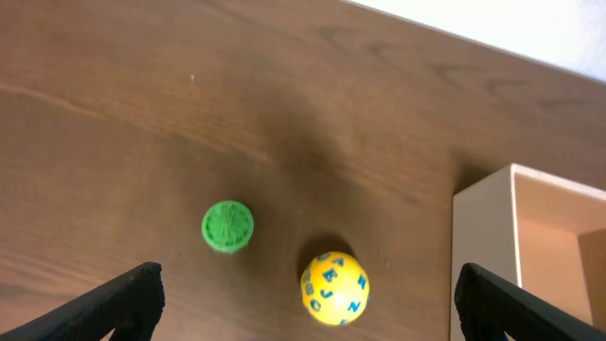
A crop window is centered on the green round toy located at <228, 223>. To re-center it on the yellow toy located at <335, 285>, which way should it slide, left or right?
Right.
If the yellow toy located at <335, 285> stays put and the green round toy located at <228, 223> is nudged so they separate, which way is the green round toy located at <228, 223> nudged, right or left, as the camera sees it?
Left.
